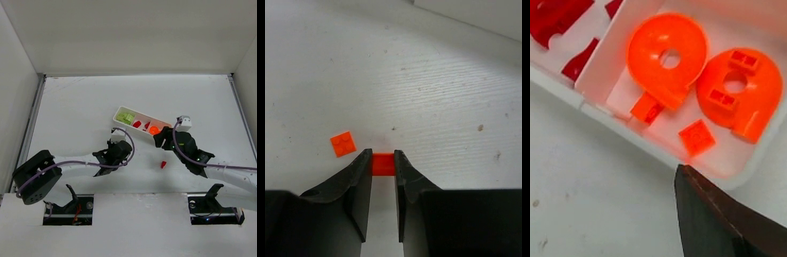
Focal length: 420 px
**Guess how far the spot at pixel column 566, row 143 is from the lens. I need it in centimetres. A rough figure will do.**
28 cm

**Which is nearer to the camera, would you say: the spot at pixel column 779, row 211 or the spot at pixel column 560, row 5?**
the spot at pixel column 779, row 211

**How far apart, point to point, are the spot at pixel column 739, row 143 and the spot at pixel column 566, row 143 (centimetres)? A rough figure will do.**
11 cm

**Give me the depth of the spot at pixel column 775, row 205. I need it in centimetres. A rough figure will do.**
23 cm

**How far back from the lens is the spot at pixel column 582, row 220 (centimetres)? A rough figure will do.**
26 cm

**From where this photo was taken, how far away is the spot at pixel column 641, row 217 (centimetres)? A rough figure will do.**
25 cm

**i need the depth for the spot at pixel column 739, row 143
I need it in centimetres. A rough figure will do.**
24 cm

